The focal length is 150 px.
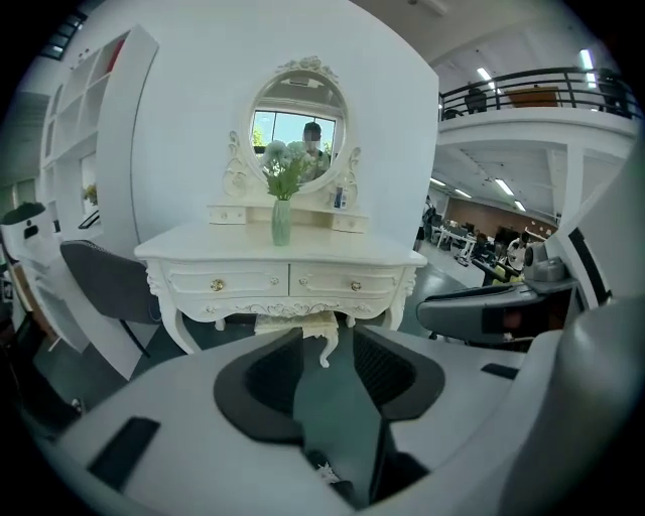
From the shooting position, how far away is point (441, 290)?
73.50 inches

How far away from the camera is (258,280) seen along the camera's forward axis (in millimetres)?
416

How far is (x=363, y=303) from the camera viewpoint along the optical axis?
51.3 centimetres

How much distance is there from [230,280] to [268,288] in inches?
4.45

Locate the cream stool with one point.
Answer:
(294,325)

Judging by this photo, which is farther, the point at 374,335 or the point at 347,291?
the point at 347,291

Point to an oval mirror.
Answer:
(298, 124)

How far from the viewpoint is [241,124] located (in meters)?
0.494

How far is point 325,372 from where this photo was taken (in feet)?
2.619

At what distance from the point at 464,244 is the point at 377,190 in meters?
5.872

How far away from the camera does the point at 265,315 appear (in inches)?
23.47

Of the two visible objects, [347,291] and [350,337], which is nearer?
[347,291]

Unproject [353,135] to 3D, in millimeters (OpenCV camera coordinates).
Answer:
(143, -592, 625)

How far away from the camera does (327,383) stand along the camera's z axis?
2.427 ft

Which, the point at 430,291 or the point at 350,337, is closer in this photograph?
the point at 350,337

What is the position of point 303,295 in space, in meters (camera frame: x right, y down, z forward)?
(-0.064, 0.127, 0.475)

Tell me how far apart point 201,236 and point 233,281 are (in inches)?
8.41

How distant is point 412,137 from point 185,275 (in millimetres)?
1247

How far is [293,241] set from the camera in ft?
1.617

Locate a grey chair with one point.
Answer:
(106,282)
